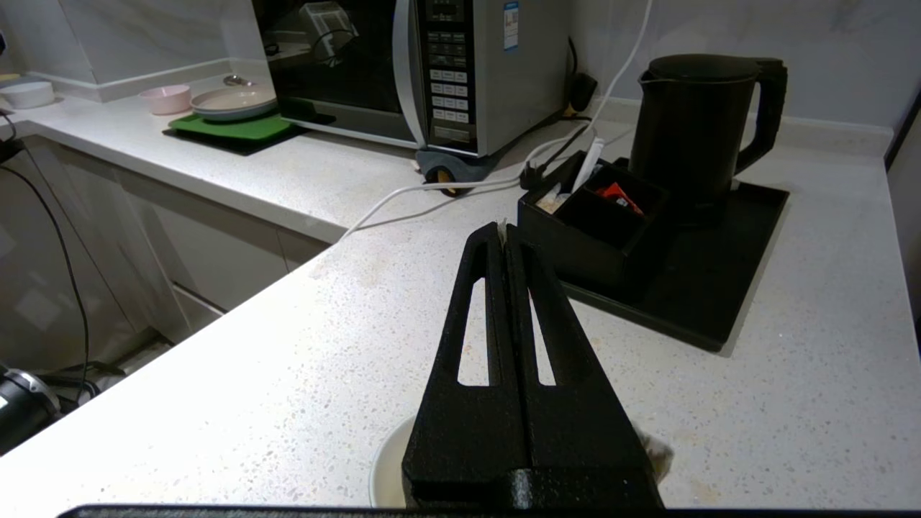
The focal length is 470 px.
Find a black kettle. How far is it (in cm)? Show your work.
Pixel: (688, 159)
Edges: (695, 222), (716, 55)
Apparent span = sqrt((716 - 695)^2 + (222 - 55)^2) = 168 px
Actual span ≈ 19.5 cm
Distance from the camera = focal length * actual span / apparent span = 470 * 19.5 / 168 = 54.6 cm
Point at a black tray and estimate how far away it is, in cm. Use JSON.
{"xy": [686, 306], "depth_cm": 46.7}
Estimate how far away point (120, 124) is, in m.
1.080
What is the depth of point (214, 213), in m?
0.885
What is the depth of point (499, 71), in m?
0.699
